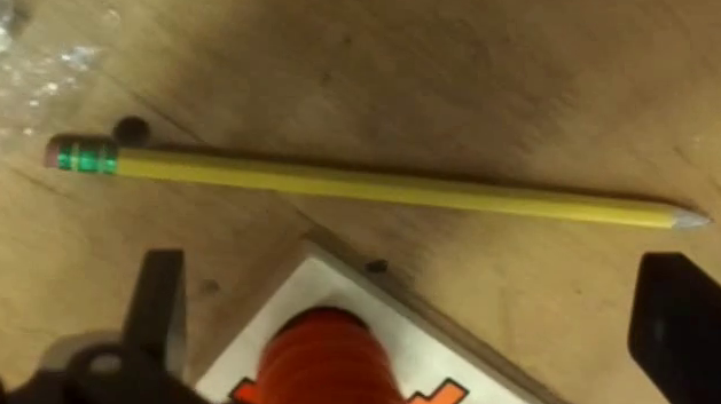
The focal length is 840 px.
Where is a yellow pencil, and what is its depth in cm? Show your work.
Pixel: (388, 187)
Edges: (47, 151), (709, 220)
Span in the image = √((709 − 47)² + (220 − 151)²) = 666 px
Real span ≈ 18.3 cm
Distance = focal length × real span / span in the image = 840 × 18.3 / 666 = 23.1 cm
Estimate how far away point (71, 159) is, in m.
0.210
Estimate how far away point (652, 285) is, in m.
0.153
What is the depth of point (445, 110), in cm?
22.2
